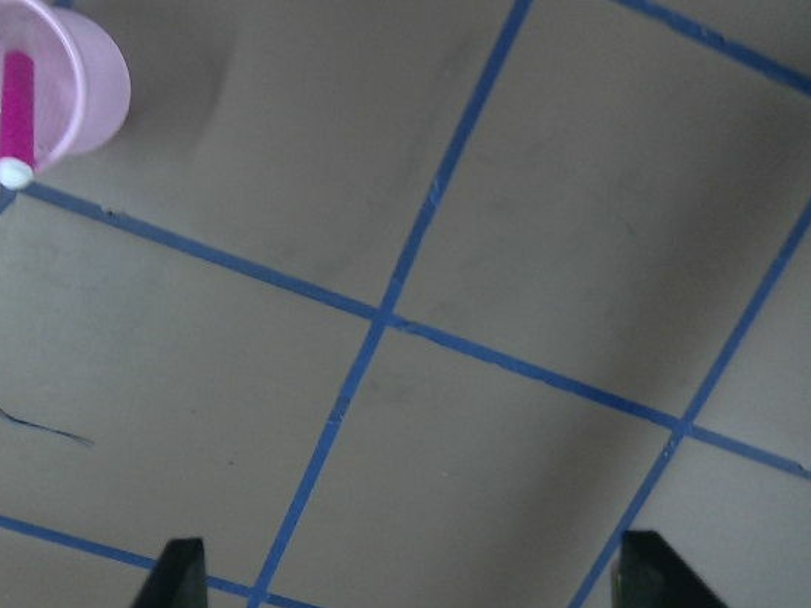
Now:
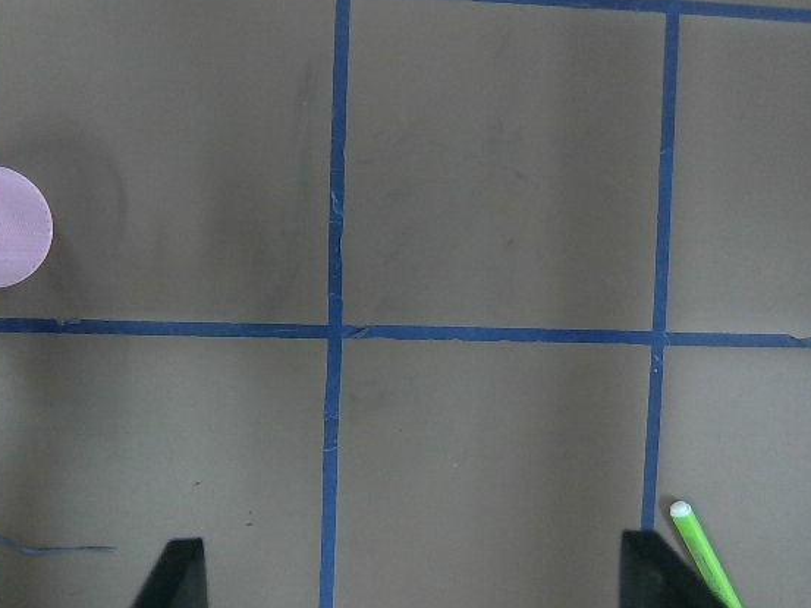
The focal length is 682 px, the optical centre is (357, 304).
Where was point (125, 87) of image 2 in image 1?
out of view
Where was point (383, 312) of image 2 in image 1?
[437, 315]
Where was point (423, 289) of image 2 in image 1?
[485, 306]
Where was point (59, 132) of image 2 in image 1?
[166, 0]
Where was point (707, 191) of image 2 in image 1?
[798, 310]
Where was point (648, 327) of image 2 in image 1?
[679, 414]
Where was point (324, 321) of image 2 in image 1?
[376, 303]
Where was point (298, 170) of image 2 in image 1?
[410, 141]
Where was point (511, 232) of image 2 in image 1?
[595, 282]
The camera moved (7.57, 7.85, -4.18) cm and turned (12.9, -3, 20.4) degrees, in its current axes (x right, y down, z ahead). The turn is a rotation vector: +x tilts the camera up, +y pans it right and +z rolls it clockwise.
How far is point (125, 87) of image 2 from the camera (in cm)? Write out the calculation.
In image 1: out of view, so can't triangulate
Depth: about 46.4 cm
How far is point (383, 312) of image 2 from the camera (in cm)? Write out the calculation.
In image 1: (437, 315)
Lens distortion: small
Corrected for the turn = (437, 315) rotated by (-12.9, 3, -20.4) degrees = (502, 433)
Disparity in y = 433 - 312 = 121 px
Pixels from centre = 433 - 304 = 129 px
Depth = (focal length * move down - pixels from centre * move ahead) / disparity = (682 * 7.85 - 129 * (-4.18)) / 121 = (5353.7 - (-539.22)) / 121 = 5892.92 / 121 = 48.7 cm
